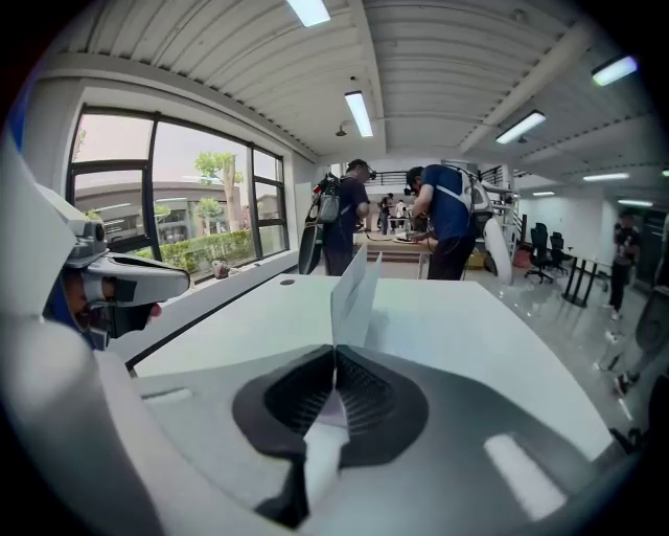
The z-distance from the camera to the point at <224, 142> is 183 cm.
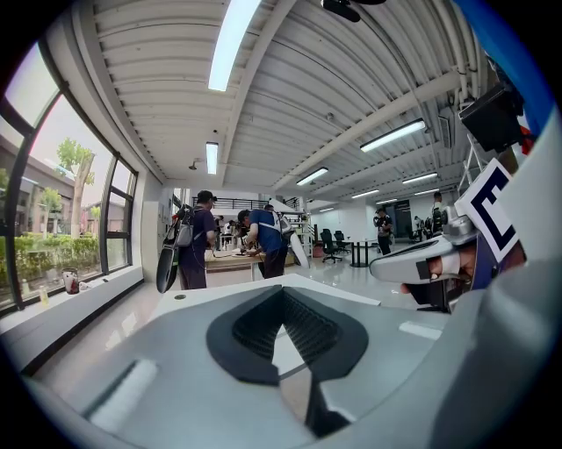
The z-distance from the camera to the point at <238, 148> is 264 cm.
